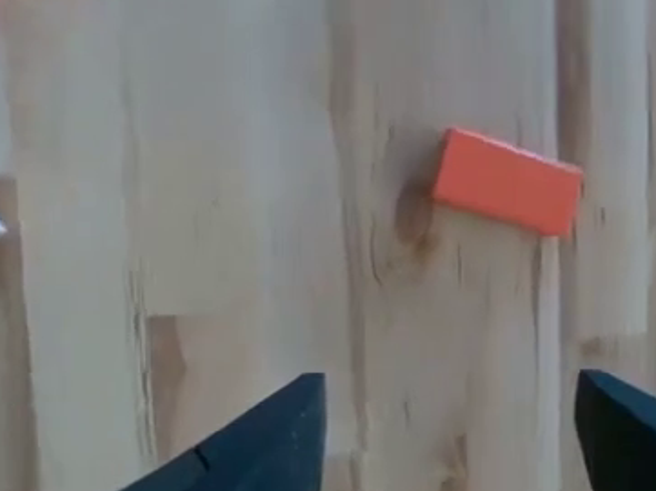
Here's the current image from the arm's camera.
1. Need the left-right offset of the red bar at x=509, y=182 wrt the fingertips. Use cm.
3.4 to the right
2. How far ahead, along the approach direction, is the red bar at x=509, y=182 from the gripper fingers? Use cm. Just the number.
14.8
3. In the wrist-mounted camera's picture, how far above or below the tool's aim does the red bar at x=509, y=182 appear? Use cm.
1.3 up
